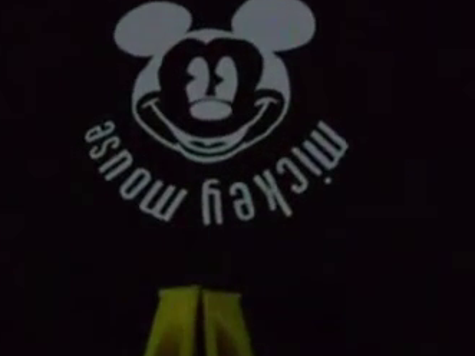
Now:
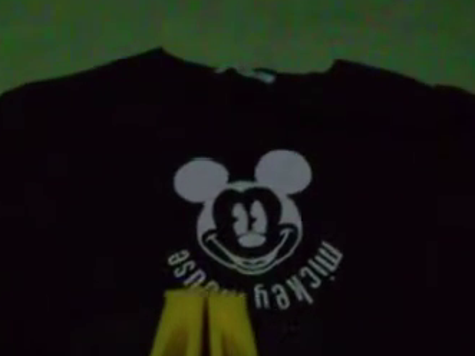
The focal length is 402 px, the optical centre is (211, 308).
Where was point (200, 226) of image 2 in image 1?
[138, 87]
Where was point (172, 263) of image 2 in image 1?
[90, 139]
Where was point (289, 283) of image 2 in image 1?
[257, 181]
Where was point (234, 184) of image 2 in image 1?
[198, 33]
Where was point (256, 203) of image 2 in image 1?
[225, 58]
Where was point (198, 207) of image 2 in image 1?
[141, 62]
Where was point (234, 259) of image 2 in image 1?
[180, 136]
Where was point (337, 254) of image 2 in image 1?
[340, 144]
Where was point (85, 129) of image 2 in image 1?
out of view
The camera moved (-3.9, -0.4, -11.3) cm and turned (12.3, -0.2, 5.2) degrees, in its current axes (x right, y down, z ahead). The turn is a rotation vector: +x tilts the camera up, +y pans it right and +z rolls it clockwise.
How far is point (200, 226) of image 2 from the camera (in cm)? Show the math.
In image 1: (138, 87)
Lens distortion: too large to triangulate
Depth ≈ 34.7 cm
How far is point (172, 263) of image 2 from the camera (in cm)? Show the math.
In image 1: (90, 139)
Lens distortion: too large to triangulate
Depth ≈ 33.6 cm
